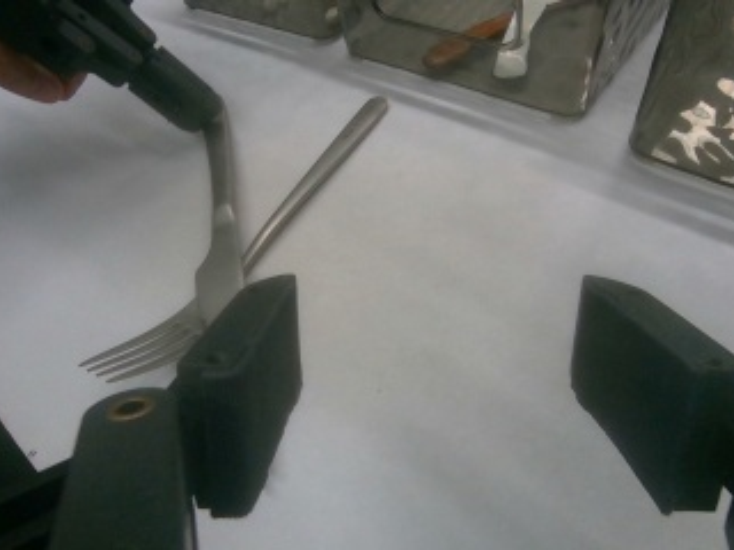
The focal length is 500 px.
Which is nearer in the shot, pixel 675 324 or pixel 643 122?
pixel 675 324

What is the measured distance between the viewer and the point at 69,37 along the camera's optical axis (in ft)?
0.714

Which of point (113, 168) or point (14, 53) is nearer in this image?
point (14, 53)

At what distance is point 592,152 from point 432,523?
172 millimetres

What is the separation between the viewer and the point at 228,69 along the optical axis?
321mm

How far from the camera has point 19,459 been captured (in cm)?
19.8

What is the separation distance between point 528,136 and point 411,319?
0.113 meters

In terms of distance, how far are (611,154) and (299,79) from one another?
0.596 ft

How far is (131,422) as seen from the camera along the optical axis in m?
0.064

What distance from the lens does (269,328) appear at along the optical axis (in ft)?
0.262

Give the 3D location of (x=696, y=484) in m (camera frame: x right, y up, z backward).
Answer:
(0.047, -0.030, -0.069)

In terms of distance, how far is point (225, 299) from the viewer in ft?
0.694

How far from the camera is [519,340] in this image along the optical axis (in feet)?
0.585

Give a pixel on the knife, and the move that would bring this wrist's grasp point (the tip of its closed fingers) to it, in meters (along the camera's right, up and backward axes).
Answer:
(219,246), offset (-0.082, 0.020, -0.119)

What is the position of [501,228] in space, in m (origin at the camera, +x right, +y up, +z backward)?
(0.057, 0.020, -0.208)

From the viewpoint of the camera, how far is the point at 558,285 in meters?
0.188

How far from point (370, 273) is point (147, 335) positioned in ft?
0.315

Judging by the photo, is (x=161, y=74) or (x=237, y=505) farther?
(x=161, y=74)
